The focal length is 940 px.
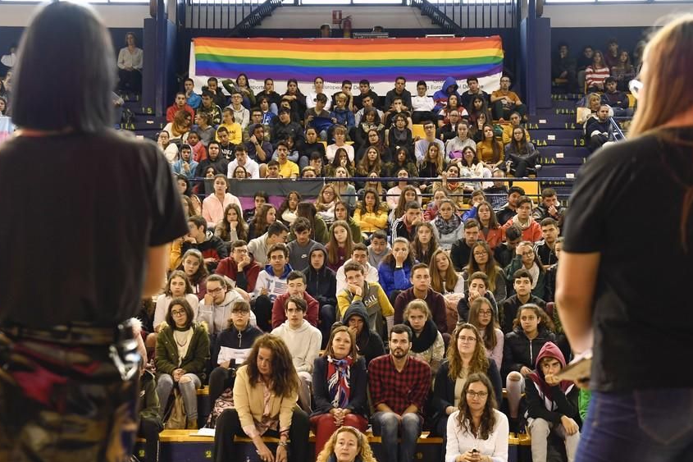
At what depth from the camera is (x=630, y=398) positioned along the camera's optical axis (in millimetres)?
1773

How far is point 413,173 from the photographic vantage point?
1292cm

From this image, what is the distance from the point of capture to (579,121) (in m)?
16.0

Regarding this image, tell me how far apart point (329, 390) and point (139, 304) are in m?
5.06

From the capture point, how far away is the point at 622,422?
177 centimetres

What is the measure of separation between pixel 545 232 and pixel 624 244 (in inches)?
308

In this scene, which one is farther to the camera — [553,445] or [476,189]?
[476,189]

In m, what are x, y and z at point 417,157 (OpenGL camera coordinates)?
(1.03, 1.07, -13.77)

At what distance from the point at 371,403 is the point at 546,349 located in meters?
1.38

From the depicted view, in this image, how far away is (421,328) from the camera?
7.55m

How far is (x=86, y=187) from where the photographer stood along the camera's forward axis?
1.88 meters

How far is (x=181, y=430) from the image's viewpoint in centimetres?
714

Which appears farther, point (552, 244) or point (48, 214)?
point (552, 244)

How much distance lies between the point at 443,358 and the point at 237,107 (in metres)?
8.93

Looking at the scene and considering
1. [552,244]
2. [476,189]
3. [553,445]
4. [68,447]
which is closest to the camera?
[68,447]

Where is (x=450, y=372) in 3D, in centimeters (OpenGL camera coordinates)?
(78, -106, -706)

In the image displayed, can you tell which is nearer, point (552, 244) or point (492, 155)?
point (552, 244)

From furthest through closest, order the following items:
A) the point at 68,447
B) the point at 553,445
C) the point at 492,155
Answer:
the point at 492,155
the point at 553,445
the point at 68,447

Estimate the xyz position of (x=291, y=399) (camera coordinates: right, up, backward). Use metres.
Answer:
(-0.40, -1.22, -6.78)

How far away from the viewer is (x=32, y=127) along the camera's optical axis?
1.92 m

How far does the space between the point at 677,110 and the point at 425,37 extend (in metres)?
16.4

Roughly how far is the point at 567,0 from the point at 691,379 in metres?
18.0

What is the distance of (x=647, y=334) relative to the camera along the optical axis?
1778 millimetres
